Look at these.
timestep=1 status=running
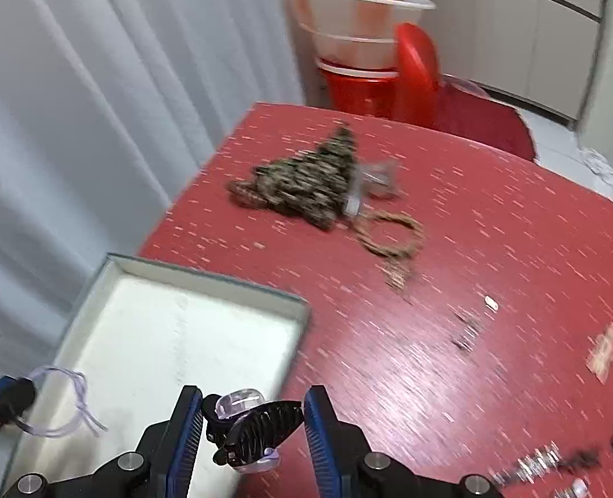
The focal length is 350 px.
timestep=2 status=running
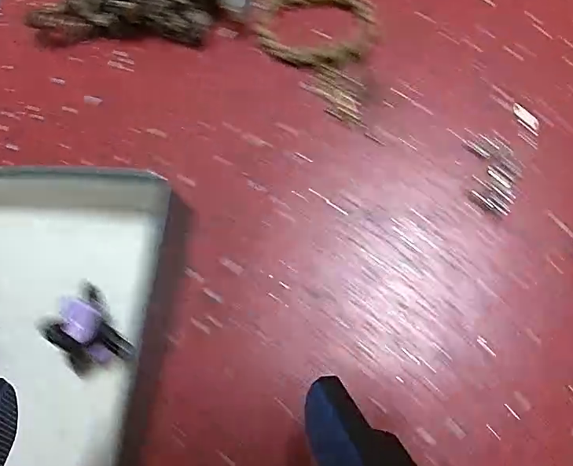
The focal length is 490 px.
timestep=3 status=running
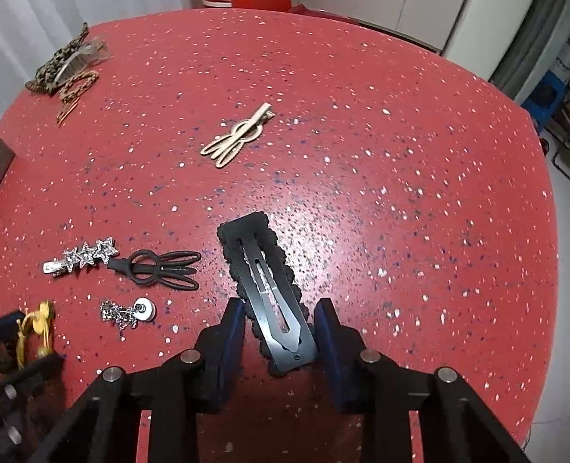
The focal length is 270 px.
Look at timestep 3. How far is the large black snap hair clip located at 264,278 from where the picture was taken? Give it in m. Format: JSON {"result_m": 0.121}
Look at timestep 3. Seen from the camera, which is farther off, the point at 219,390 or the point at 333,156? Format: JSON {"result": "point at 333,156"}
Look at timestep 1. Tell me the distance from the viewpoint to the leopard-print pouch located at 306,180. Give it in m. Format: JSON {"result_m": 0.321}
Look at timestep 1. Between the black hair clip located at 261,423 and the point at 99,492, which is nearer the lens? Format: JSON {"result": "point at 99,492"}
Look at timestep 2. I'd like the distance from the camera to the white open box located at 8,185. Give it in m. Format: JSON {"result_m": 0.204}
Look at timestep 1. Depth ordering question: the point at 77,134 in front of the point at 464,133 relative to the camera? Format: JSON {"result": true}
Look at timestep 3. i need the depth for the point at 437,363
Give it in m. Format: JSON {"result_m": 0.114}
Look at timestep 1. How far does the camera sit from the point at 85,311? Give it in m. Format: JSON {"result_m": 0.276}
